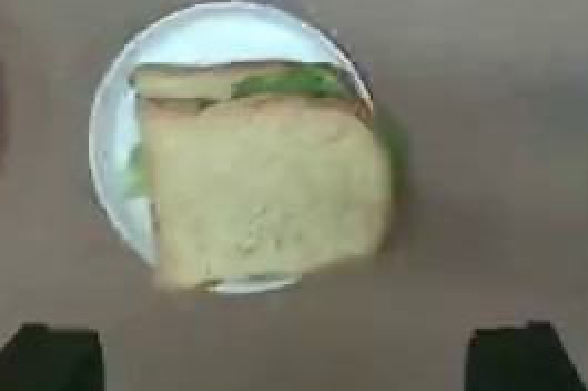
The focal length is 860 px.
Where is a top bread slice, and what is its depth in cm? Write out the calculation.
Location: (271, 185)
Endpoints: (151, 196), (392, 173)
Span in pixels = √((392 - 151)² + (196 - 173)²) = 242 px
True span ≈ 14.1 cm
Distance from the camera = focal length · true span / span in pixels = 860 · 14.1 / 242 = 50.1 cm
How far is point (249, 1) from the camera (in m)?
0.549
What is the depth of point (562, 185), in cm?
54.5
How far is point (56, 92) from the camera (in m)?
0.567
